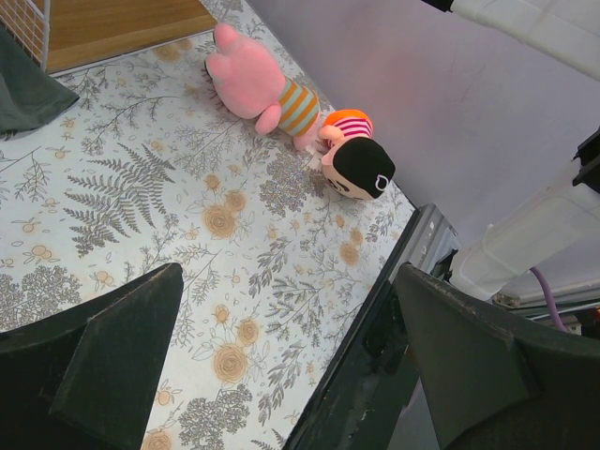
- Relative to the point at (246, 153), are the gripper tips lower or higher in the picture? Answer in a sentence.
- In the picture, the gripper tips appear lower than the point at (246, 153).
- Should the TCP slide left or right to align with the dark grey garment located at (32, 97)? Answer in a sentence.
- Relative to the end effector, the dark grey garment located at (32, 97) falls on the left.
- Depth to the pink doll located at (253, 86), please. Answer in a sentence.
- The picture puts the pink doll located at (253, 86) at a depth of 0.500 meters.
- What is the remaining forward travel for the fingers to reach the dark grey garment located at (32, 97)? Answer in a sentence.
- The forward offset of the dark grey garment located at (32, 97) from the gripper's fingertips along the approach axis is 0.267 meters.
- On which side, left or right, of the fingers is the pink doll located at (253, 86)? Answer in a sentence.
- With respect to the fingers, the pink doll located at (253, 86) is located on the left.
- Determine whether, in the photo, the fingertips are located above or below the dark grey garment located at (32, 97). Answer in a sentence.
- The fingertips appear below the dark grey garment located at (32, 97) in the photo.
